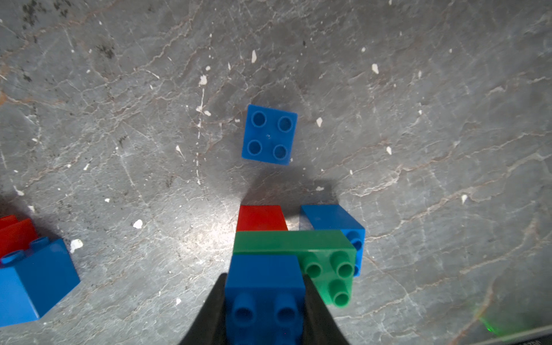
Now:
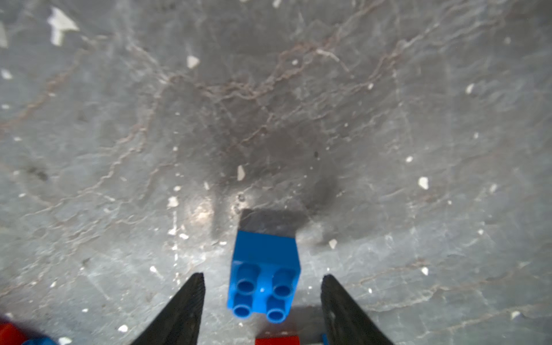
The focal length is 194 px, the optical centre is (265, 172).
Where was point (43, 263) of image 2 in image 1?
[84, 142]
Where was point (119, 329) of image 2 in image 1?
[134, 226]
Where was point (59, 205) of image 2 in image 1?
[115, 82]
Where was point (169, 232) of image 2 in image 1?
[196, 109]
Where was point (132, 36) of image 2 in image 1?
out of view
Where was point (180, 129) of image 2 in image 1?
[216, 20]
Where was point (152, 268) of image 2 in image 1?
[177, 147]
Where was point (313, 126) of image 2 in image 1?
[301, 22]
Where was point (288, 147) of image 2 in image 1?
[286, 37]
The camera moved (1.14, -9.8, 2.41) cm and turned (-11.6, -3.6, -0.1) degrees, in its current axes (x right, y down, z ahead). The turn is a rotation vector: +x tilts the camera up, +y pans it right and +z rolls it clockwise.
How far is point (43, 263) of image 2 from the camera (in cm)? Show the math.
In image 1: (84, 142)
Lens distortion: small, but non-square pixels can throw off triangulation
Depth by eye ≈ 11.3 cm
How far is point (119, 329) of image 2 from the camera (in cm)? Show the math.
In image 1: (134, 226)
Lens distortion: small, but non-square pixels can throw off triangulation
Depth by eye ≈ 13.8 cm
